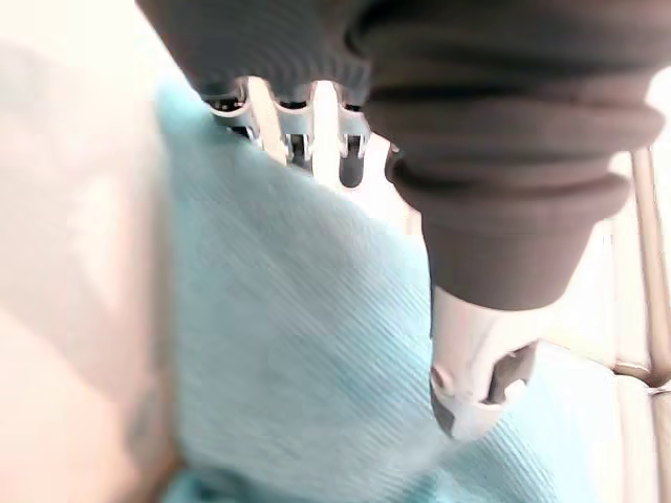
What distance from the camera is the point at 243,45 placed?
73mm

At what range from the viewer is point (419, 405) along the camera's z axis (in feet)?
0.356

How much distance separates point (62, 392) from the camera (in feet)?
0.277

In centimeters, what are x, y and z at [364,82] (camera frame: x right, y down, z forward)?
(0.5, -4.0, 7.1)

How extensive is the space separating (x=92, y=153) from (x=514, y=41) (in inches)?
4.47

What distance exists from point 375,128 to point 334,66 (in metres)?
0.024

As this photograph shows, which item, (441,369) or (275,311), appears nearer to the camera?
(441,369)

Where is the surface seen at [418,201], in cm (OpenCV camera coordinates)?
(1.4, -1.1, 6.0)

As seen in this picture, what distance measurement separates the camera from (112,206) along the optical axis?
0.331ft

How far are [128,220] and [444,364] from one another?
0.343 ft

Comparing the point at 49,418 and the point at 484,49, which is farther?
the point at 49,418

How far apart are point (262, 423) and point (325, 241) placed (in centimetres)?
6.9

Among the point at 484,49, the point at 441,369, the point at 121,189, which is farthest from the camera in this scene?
the point at 121,189

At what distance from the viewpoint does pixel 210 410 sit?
0.372 feet

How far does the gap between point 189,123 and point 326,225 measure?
68 millimetres

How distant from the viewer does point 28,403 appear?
3.08 inches

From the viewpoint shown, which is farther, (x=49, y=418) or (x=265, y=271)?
(x=265, y=271)

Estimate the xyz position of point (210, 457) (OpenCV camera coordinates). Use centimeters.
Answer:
(-4.8, 7.1, 11.6)

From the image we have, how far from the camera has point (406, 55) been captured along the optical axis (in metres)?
0.054

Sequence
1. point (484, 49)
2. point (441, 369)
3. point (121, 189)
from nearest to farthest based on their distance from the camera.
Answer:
point (484, 49), point (441, 369), point (121, 189)

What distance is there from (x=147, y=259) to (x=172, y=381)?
5.0 cm

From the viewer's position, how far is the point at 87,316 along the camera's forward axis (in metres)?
0.092

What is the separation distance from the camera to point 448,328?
69mm
